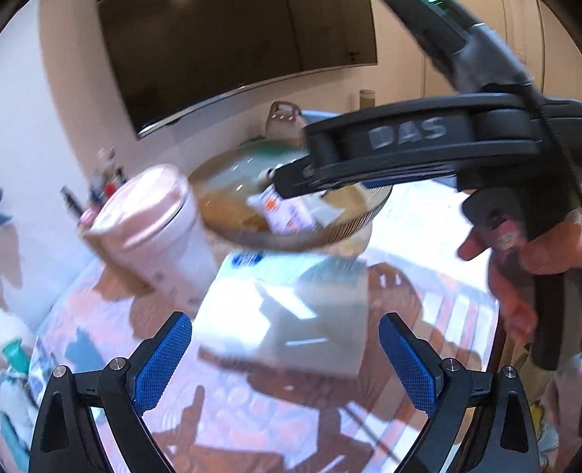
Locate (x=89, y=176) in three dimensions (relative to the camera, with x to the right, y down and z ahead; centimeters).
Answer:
(-34.3, -10.9, 28.6)

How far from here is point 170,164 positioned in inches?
16.59

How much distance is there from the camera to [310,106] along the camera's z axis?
0.711 meters

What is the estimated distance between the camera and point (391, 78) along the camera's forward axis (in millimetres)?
1164

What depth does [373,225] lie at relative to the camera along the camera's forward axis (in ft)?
1.005

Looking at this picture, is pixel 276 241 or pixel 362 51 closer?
pixel 276 241

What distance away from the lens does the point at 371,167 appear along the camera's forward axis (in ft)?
0.226

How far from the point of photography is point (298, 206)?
261 mm

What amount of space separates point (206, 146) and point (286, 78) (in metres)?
0.234

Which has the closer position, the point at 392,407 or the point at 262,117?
the point at 392,407

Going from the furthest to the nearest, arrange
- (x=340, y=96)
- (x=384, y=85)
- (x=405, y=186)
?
(x=384, y=85)
(x=340, y=96)
(x=405, y=186)

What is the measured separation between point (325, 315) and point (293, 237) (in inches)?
2.76

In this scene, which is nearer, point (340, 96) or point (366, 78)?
point (340, 96)

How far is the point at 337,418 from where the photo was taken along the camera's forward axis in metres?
0.152

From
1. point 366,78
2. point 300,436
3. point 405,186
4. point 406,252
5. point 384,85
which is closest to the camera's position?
point 300,436

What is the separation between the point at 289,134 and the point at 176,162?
249 millimetres

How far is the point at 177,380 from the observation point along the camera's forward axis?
7.18 inches

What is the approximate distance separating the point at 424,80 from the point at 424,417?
251.8 cm

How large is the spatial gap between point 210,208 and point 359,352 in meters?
0.289

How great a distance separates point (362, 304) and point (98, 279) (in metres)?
0.373

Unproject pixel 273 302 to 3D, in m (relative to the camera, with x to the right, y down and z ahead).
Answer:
(-0.013, 0.052, 0.182)

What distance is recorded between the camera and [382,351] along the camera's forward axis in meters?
0.190

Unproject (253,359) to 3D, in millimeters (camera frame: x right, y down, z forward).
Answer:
(-28, 92, 158)
